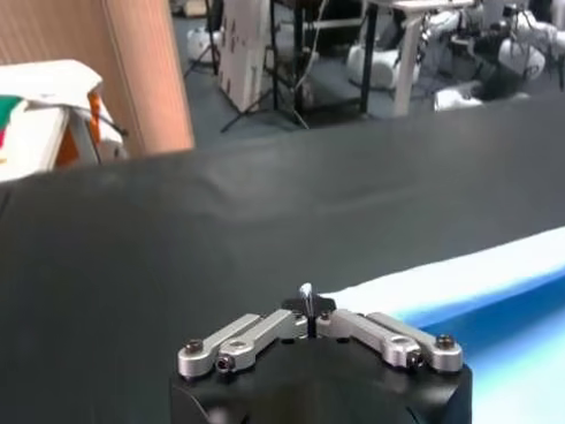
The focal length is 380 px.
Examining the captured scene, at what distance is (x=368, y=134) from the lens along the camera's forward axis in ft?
1.924

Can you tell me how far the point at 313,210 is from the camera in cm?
43.9

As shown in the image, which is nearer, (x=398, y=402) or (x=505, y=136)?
(x=398, y=402)

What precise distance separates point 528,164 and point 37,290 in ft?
1.971

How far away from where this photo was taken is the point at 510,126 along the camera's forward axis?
59.7cm

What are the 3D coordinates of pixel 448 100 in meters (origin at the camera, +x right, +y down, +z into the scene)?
(0.962, -0.644, 2.160)

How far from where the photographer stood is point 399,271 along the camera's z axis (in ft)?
1.183

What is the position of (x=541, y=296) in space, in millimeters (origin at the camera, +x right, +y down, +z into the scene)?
(223, 73, 316)

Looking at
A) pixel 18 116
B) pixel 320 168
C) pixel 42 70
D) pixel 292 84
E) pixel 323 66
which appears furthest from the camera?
pixel 323 66

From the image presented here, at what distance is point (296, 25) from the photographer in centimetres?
213.5

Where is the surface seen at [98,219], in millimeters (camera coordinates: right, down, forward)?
(-209, 8, 434)

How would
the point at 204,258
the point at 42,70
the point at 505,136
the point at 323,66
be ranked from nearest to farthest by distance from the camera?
the point at 204,258 → the point at 505,136 → the point at 42,70 → the point at 323,66

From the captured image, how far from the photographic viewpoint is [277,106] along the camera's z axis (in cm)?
233.2

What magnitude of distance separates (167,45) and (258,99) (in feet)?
4.296

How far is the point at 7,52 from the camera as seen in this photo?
1.390 m

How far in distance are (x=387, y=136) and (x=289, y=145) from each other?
0.502ft

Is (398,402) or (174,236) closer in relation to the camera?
(398,402)

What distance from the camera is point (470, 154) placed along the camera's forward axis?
528 mm

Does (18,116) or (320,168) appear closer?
(320,168)

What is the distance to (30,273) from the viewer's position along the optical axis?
37.0 centimetres

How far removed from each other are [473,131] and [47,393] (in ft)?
2.035

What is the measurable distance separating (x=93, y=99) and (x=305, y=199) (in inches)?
32.78

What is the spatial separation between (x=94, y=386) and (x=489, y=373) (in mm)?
288
